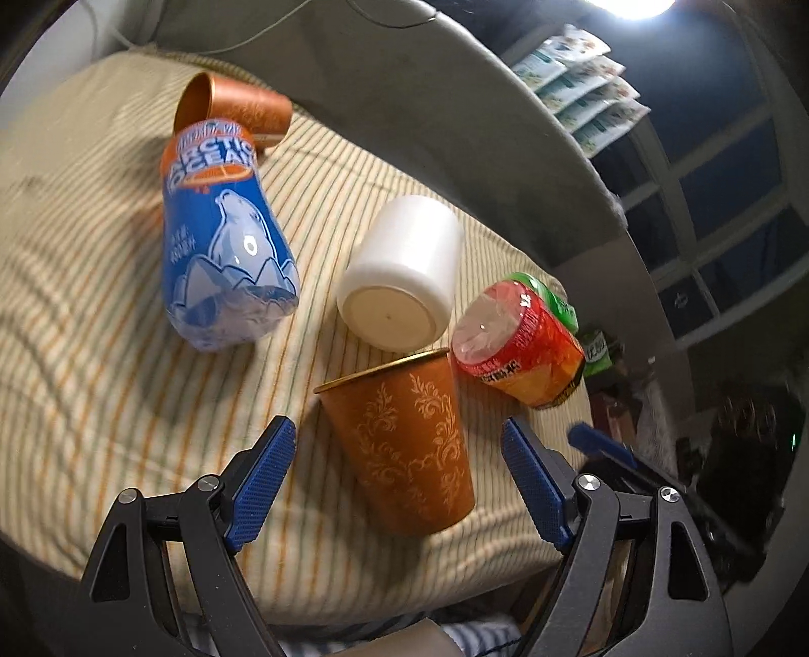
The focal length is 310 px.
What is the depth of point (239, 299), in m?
0.108
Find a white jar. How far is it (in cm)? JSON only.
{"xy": [405, 273], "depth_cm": 16.3}
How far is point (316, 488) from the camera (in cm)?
14.7
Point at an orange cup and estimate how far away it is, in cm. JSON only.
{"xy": [405, 445], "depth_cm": 12.6}
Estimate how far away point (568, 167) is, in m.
0.378
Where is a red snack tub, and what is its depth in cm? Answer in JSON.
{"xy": [521, 349], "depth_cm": 20.7}
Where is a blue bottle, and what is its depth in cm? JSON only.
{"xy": [223, 238], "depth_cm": 10.3}
